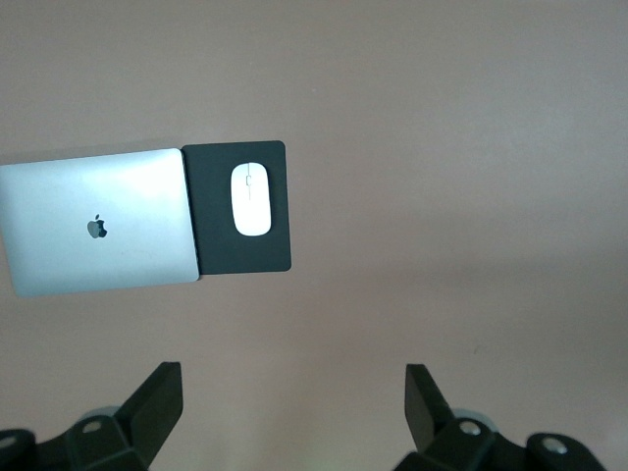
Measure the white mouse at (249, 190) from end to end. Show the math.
Actual span ~ 11.3 cm
Endpoints: (247, 163), (253, 235)
Span in the image = sqrt((253 - 247)**2 + (235 - 163)**2) = 72 px
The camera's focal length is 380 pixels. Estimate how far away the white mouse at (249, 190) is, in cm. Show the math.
Depth = focal length * actual span / span in the image = 380 * 11.3 / 72 = 59.6 cm
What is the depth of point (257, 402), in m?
0.660
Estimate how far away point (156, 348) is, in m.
0.642
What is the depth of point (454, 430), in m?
0.104
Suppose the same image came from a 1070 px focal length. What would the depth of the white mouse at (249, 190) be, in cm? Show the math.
Depth = focal length * actual span / span in the image = 1070 * 11.3 / 72 = 167.9 cm
